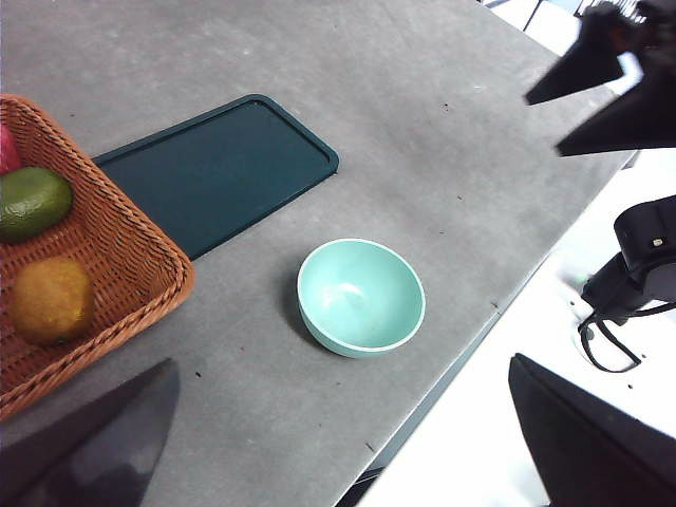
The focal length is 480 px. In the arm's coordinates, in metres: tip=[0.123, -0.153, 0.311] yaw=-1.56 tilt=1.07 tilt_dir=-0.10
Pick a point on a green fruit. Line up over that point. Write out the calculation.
Green fruit: pixel (32, 203)
Going straight down, the gripper lands: below the picture
Gap right in the picture ≈ -0.228 m
Gap up in the picture ≈ 0.239 m
Picture right, in the arm's axes = (cos(yaw), sin(yaw)) = (cos(-1.56), sin(-1.56)) = (0.011, -1.000)
Picture up, in the arm's axes = (-sin(yaw), cos(yaw)) = (1.000, 0.011)
Move = gap right * picture right + gap up * picture up = -0.228 * (0.011, -1.000) + 0.239 * (1.000, 0.011) = (0.236, 0.231) m
Goal = tip + move = (0.123, -0.153) + (0.236, 0.231) = (0.359, 0.078) m
Length of the move = sqrt(0.236^2 + 0.231^2) = 0.330 m
Lined up before the move (within 0.02 m)? 0.330 >= 0.02, so no
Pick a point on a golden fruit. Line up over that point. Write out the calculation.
Golden fruit: pixel (50, 299)
Going straight down, the gripper lands: below the picture
Gap right in the picture ≈ -0.183 m
Gap up in the picture ≈ 0.151 m
Picture right, in the arm's axes = (cos(yaw), sin(yaw)) = (cos(-1.56), sin(-1.56)) = (0.011, -1.000)
Picture up, in the arm's axes = (-sin(yaw), cos(yaw)) = (1.000, 0.011)
Move = gap right * picture right + gap up * picture up = -0.183 * (0.011, -1.000) + 0.151 * (1.000, 0.011) = (0.149, 0.185) m
Goal = tip + move = (0.123, -0.153) + (0.149, 0.185) = (0.272, 0.032) m
Length of the move = sqrt(0.149^2 + 0.185^2) = 0.238 m
Lined up before the move (within 0.02 m)? 0.238 >= 0.02, so no
